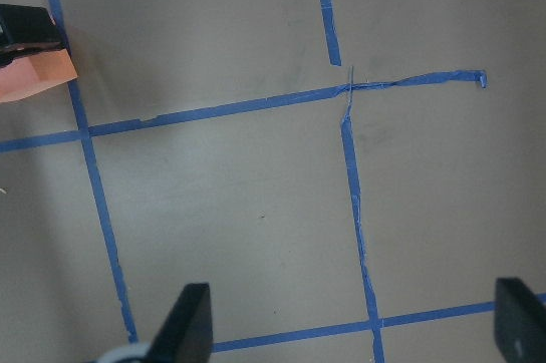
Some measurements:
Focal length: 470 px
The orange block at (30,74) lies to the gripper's left.
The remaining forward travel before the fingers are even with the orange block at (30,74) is 22.5 centimetres.
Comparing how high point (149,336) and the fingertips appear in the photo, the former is lower.
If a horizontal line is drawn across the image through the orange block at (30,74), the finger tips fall below it.
